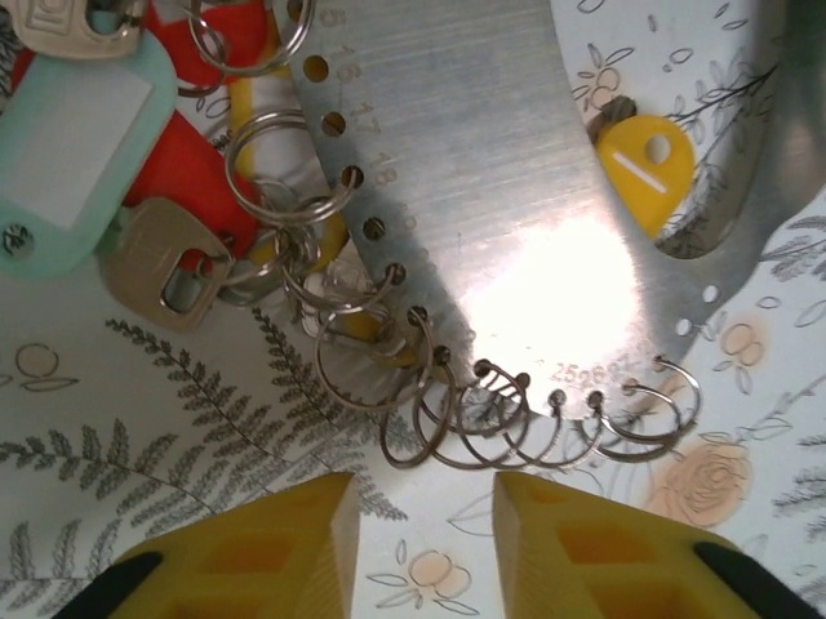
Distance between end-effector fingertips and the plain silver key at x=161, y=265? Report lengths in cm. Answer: Approx. 6.7 centimetres
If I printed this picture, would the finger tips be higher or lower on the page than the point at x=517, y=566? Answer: Higher
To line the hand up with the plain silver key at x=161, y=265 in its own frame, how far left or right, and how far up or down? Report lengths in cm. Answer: Left: 5.2 centimetres, up: 3.7 centimetres
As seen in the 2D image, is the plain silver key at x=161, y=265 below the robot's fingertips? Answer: No
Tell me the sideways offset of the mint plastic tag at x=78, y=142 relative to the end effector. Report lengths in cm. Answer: Left: 6.4 centimetres
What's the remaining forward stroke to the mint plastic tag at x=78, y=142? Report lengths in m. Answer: Approx. 0.026 metres
